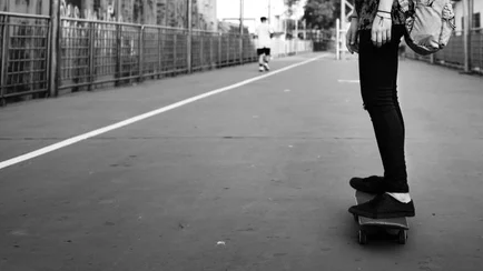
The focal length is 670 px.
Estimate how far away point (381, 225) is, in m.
3.014
